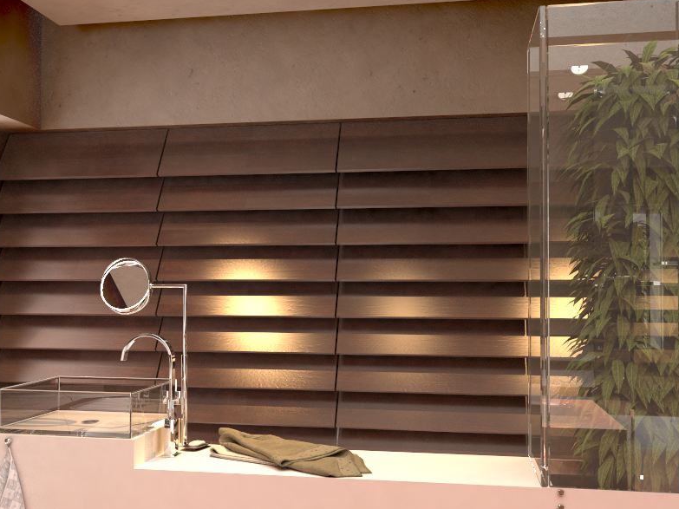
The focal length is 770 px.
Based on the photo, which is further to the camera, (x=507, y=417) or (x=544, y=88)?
(x=507, y=417)

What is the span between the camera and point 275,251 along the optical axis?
13.5ft

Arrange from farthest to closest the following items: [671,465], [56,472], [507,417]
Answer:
[507,417] → [56,472] → [671,465]

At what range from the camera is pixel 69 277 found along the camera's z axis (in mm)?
4216

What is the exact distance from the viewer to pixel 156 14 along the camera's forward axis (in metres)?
3.94

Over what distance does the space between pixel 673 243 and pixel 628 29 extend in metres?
0.54

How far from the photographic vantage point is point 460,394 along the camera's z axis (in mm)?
3869

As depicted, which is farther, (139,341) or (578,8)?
(139,341)

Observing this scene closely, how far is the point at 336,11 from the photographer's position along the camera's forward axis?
4126mm

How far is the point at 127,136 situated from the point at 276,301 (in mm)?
1290

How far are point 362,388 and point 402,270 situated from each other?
636 millimetres

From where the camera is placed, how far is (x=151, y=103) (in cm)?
427

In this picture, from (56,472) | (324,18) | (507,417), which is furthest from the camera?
(324,18)

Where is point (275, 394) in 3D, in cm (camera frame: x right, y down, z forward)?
(-34, 75, 409)

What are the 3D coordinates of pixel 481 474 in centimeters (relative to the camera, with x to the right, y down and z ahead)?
(38, 58, 203)

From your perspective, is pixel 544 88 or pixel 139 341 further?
pixel 139 341

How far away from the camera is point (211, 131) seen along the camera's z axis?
4.27 metres

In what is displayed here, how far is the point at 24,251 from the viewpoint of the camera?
14.3ft

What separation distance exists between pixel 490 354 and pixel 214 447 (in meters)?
1.97

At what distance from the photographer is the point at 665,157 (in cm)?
189

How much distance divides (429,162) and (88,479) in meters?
2.45

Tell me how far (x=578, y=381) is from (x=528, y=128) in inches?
30.3

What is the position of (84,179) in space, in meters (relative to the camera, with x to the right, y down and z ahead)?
(-1.45, -0.43, 4.34)
